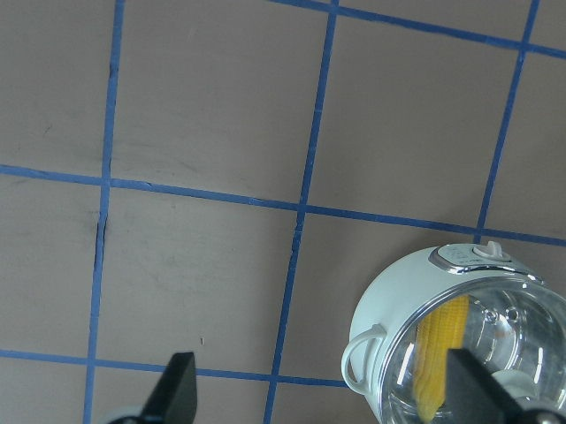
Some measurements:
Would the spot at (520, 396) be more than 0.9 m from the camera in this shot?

no

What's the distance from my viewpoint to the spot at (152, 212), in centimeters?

I'd say 50.5 cm.

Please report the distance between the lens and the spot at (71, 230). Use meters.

Maybe 0.500 m.

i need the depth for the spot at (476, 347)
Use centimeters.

It's about 53.5 cm away.

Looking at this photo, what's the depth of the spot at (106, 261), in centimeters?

The spot at (106, 261) sits about 51.0 cm away.

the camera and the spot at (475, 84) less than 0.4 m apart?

no

